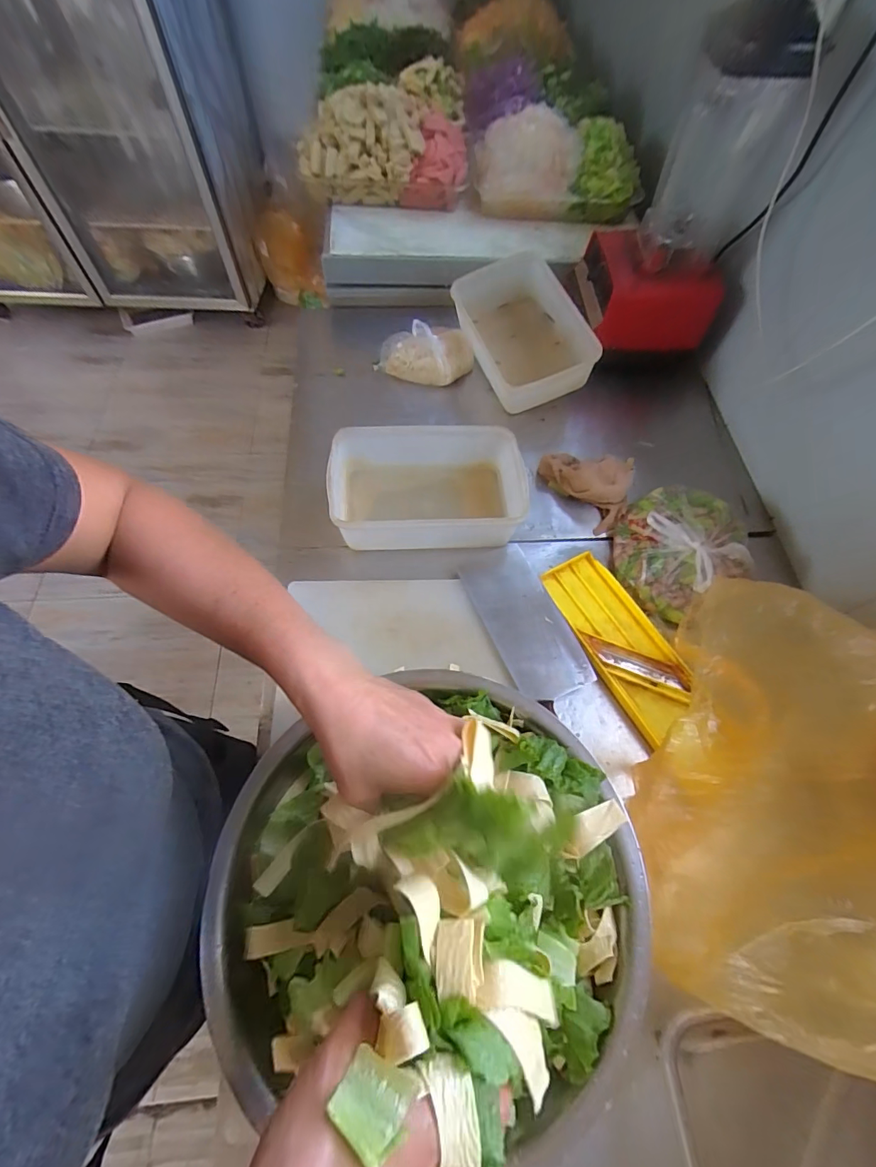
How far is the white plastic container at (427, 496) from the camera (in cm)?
70.6
